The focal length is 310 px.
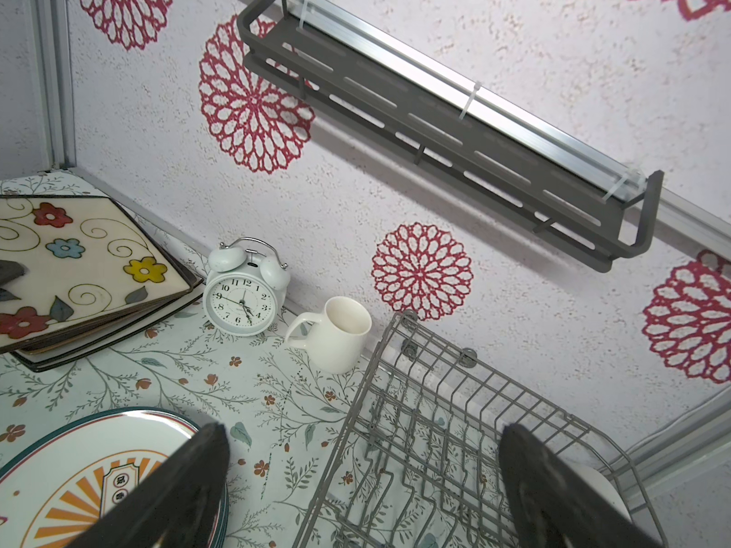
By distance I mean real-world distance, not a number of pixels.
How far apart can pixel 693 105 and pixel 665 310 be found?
0.809 feet

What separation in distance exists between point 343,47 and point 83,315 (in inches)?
16.99

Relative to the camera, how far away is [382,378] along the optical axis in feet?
1.762

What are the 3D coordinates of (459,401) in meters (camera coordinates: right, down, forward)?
(0.176, 0.220, 0.574)

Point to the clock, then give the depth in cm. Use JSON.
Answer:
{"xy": [243, 301], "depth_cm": 44.9}

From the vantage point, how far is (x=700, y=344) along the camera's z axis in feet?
1.422

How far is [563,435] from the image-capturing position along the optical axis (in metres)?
0.552

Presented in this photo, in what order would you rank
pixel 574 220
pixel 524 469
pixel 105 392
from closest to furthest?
pixel 524 469
pixel 574 220
pixel 105 392

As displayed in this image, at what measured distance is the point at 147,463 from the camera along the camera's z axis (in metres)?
0.303

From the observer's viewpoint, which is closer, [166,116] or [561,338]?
[561,338]

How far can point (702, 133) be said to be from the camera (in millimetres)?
343

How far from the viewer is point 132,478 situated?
0.291m

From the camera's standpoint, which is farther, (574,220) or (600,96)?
(600,96)

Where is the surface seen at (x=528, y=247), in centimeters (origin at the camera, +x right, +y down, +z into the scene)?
(24.1, -3.7, 45.3)

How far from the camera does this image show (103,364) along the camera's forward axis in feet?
1.215

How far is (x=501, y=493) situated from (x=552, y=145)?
45.6 cm

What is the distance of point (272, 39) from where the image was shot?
37.3 centimetres

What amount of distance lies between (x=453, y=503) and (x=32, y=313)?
55.3cm
